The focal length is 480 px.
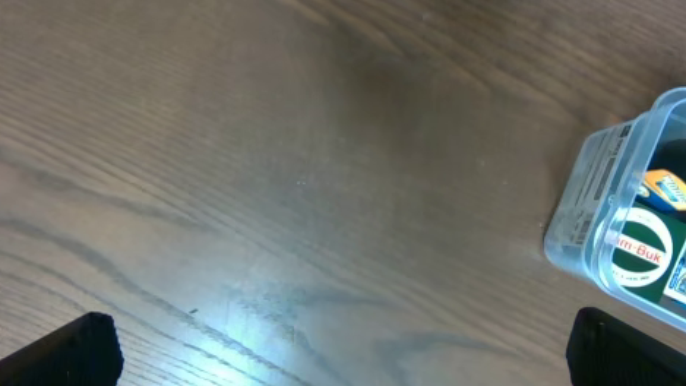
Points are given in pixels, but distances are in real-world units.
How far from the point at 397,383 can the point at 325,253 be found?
11.2 centimetres

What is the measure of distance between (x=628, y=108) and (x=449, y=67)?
147 millimetres

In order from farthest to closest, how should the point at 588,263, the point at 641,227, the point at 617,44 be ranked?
the point at 617,44
the point at 641,227
the point at 588,263

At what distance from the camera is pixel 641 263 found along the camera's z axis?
1.122 feet

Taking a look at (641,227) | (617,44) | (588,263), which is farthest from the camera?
(617,44)

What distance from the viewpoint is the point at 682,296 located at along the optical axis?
1.140ft

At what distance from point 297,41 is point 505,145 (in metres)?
0.182

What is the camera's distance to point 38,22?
35.9 centimetres

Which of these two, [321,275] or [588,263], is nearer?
[588,263]

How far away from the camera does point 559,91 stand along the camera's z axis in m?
0.376

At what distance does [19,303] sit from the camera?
356mm

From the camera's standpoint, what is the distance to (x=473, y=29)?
37.4 centimetres

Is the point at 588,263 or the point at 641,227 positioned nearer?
the point at 588,263

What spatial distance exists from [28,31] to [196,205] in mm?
192

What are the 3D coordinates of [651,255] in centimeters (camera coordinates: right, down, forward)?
(21.8, 4.4, 34.1)

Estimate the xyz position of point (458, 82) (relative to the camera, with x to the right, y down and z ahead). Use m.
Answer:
(0.091, -0.087, 0.372)

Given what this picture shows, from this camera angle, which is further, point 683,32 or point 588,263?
point 683,32

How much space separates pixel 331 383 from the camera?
1.199ft

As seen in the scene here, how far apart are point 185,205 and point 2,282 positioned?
150mm

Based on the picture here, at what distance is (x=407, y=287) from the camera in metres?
0.369

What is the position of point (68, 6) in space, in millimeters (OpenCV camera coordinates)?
(-217, -147, 360)

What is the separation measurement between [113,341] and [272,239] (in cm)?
27.1

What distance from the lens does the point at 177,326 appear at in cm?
36.1
